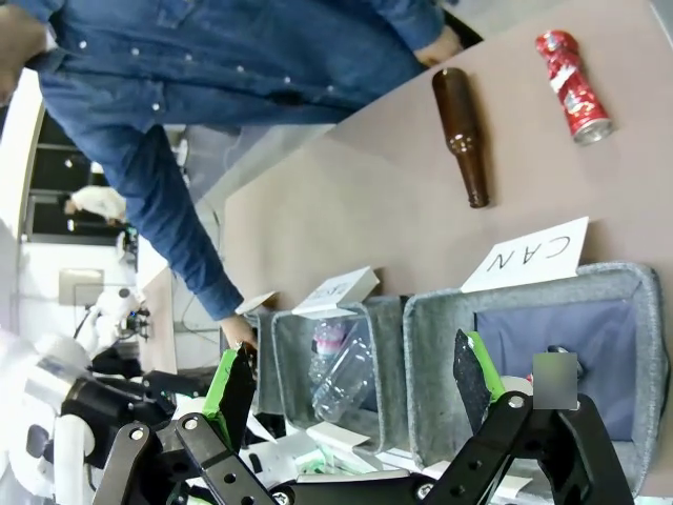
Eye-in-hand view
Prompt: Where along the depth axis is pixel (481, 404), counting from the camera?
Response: 110 mm

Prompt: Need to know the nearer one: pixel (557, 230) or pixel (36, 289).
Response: pixel (557, 230)

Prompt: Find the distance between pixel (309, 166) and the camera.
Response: 821 mm

